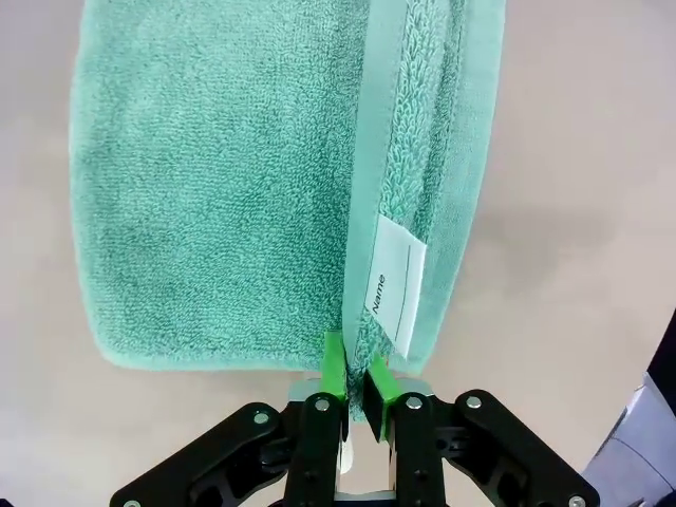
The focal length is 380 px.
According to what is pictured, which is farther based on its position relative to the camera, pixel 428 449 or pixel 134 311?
pixel 134 311

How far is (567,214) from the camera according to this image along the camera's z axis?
14.8 centimetres

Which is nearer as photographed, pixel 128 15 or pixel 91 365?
pixel 128 15

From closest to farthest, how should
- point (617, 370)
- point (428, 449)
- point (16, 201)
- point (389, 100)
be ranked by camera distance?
point (428, 449) → point (389, 100) → point (16, 201) → point (617, 370)

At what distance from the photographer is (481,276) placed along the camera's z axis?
159 millimetres

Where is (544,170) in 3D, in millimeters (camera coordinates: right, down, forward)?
(86, -39, 142)

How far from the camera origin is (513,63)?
0.128 metres

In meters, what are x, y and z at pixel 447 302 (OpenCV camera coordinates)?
(0.046, 0.017, 0.161)

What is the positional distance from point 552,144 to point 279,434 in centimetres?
14.9

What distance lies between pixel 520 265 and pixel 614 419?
15.1cm

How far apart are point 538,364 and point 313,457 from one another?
142mm

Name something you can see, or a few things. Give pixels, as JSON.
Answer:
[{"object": "small white fabric tag", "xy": [396, 280]}]

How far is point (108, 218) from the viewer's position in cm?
13.8

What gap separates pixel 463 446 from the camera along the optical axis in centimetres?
9.9

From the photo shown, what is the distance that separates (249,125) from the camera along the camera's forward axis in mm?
131

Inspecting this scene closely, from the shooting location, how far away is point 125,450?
0.679ft

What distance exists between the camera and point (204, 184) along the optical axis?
0.135 metres

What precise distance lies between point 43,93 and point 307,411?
184mm
